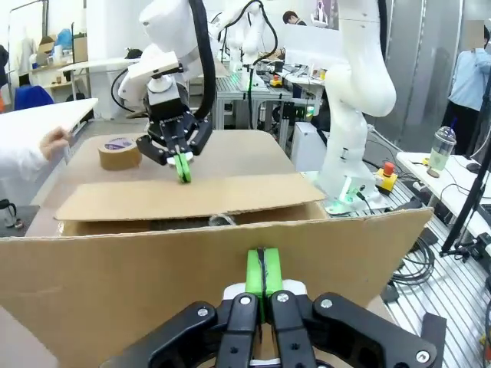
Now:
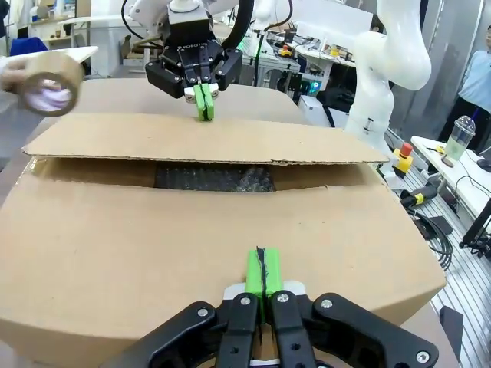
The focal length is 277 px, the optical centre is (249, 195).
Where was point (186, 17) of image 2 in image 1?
[162, 97]
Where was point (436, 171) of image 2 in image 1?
[422, 183]
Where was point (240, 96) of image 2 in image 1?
[227, 142]
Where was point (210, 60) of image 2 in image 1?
[186, 131]
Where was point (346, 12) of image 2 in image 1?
[328, 36]
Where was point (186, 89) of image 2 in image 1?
[168, 159]
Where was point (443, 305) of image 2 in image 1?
[426, 312]
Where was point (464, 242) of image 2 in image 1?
[443, 251]
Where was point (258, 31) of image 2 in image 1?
[248, 66]
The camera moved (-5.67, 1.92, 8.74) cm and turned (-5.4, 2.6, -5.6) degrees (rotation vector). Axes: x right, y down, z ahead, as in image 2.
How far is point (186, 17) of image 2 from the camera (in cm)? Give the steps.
In image 1: (162, 97)
Lens distortion: too large to triangulate
Depth ≈ 27.3 cm
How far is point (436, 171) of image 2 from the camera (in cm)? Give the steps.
In image 1: (422, 183)
Lens distortion: too large to triangulate
Depth ≈ 83.6 cm
